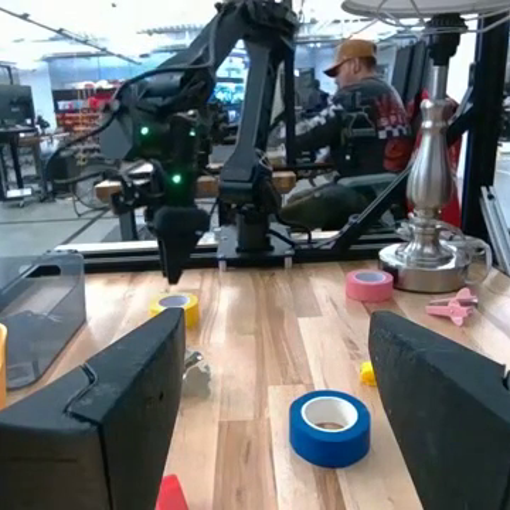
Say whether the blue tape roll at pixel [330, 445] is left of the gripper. no
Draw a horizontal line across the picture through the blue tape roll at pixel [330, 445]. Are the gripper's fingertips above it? yes
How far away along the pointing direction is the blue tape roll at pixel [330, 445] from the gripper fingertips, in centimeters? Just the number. 18.8
